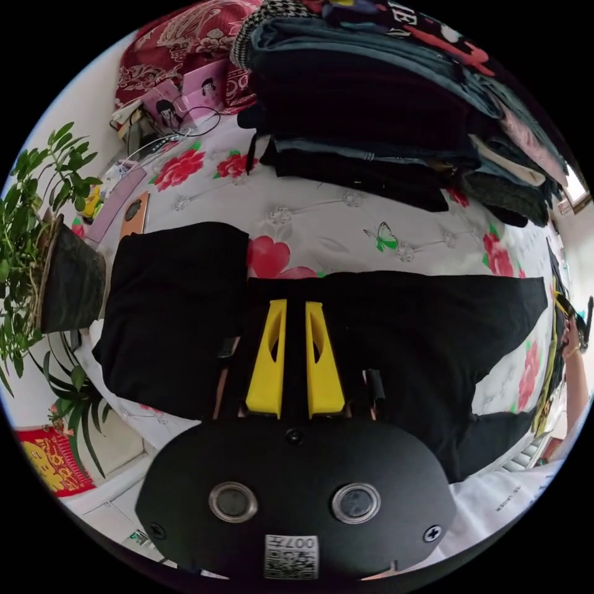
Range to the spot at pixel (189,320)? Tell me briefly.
174 millimeters.
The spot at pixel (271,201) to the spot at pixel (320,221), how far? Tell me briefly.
approx 76 millimeters
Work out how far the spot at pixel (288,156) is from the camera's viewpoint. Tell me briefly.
Somewhere near 195 millimeters.
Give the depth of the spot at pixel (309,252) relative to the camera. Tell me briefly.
About 206 millimeters.
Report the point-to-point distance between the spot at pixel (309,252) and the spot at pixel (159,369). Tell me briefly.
They're about 234 millimeters apart.
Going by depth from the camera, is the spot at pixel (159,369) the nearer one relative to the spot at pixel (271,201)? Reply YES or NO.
YES
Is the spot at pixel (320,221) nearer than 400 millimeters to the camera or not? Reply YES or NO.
YES
